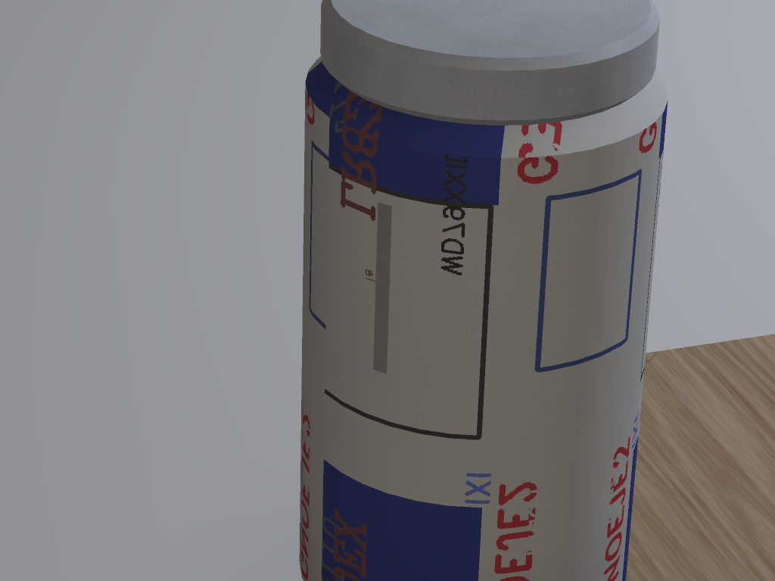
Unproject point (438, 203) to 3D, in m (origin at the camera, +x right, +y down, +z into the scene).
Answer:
(0.011, -0.018, 0.489)

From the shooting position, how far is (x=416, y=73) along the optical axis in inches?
18.96

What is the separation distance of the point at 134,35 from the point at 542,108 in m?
0.451

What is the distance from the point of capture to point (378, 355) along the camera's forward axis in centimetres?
51.1

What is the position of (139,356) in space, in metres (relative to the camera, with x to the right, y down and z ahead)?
(-0.072, 0.019, 0.679)

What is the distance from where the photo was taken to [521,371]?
1.660 feet

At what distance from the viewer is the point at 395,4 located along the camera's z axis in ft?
1.655

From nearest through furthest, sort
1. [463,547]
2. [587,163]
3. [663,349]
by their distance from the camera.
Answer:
[587,163], [463,547], [663,349]

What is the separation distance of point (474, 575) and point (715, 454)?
13.0 centimetres

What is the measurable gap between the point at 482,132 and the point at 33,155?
35.1cm

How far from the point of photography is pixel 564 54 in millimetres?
481

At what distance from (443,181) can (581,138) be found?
0.030 metres

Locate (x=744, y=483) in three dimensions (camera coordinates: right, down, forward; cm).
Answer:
(9.5, 5.1, 62.3)

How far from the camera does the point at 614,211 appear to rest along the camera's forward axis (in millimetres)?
499

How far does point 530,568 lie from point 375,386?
0.187ft

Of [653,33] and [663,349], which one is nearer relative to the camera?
[653,33]

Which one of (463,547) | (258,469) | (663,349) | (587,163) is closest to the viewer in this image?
(587,163)

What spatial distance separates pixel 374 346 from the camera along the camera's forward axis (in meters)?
0.511

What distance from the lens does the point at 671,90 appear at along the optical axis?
874mm

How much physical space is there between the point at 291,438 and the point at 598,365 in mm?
146

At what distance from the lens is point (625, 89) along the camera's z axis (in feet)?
1.617

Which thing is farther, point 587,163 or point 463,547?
point 463,547
